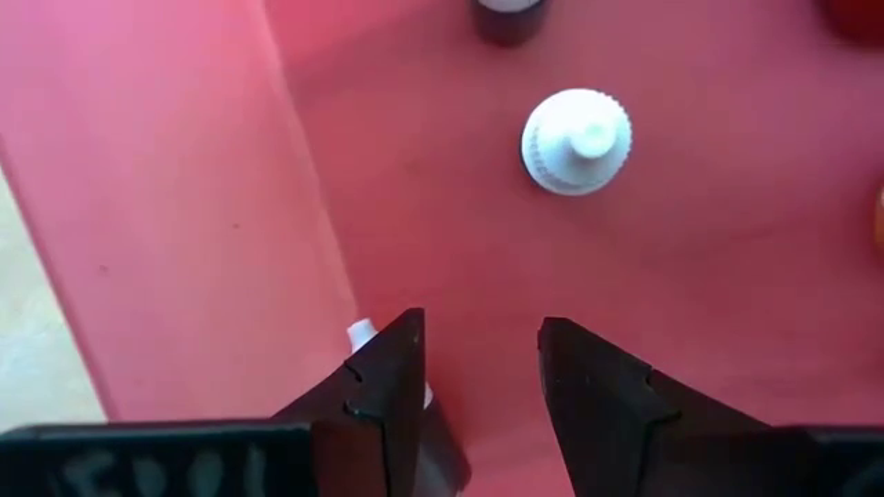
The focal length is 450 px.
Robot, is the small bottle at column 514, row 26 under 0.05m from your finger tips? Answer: no
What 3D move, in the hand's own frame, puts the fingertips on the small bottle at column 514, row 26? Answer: right by 0.006m; up by 0.069m; forward by 0.019m
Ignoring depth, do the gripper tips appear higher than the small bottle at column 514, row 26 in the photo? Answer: no
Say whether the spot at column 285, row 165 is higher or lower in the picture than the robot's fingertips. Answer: higher
